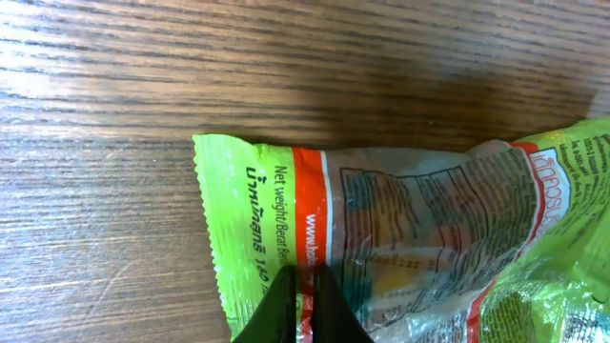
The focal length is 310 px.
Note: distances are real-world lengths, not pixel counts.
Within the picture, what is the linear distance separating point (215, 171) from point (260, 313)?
1.63 inches

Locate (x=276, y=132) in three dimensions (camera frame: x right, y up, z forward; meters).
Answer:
(-0.009, 0.012, 0.092)

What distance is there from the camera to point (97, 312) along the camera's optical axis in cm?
9.9

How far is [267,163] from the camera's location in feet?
0.28

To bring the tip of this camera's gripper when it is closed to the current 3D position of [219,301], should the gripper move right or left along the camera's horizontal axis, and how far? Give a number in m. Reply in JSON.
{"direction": "left", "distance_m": 0.030}

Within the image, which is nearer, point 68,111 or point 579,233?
point 68,111

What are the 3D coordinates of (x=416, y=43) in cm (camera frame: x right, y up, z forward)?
(3.4, 3.9, 9.4)

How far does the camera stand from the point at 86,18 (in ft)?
0.23

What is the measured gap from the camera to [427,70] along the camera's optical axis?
0.321 ft

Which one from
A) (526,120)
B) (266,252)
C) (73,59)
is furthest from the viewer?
(526,120)

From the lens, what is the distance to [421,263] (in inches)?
3.77

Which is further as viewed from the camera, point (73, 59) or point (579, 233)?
point (579, 233)

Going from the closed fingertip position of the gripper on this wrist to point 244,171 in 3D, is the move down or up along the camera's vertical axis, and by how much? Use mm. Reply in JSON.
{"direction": "up", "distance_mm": 34}

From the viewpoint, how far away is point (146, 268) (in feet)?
0.32

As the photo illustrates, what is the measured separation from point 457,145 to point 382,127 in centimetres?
3.3

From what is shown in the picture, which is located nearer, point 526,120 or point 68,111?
point 68,111

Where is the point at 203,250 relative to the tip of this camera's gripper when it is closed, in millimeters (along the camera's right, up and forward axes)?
(-32, 8, 6)

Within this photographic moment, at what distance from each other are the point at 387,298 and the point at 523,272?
7.0cm

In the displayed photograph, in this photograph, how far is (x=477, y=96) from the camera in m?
0.11

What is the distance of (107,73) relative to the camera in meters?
0.07

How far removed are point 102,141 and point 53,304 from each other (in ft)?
0.18

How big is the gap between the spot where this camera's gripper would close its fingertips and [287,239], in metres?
0.01

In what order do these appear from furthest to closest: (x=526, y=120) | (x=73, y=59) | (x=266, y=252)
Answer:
(x=526, y=120) > (x=266, y=252) > (x=73, y=59)

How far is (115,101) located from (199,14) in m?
0.03

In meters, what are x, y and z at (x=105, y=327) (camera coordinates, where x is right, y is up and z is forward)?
(-0.066, -0.051, 0.102)

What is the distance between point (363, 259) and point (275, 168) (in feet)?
0.12

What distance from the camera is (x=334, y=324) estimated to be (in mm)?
60
